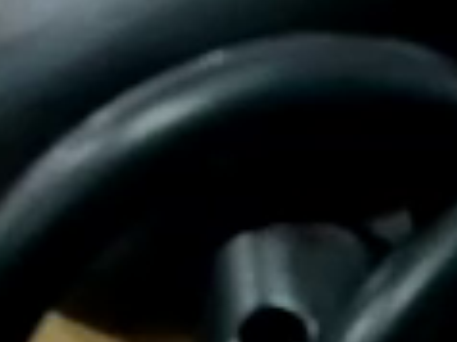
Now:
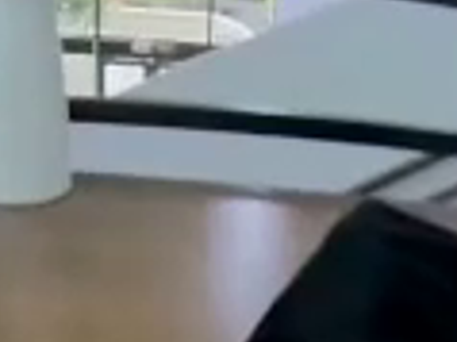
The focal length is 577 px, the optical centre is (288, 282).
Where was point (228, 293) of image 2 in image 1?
hidden
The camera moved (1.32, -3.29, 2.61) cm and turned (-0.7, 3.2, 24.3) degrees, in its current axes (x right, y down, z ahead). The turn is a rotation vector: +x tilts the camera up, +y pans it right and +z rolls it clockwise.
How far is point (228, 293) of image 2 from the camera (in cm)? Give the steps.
Match in image 1: hidden, so can't triangulate
Depth ≈ 43.1 cm
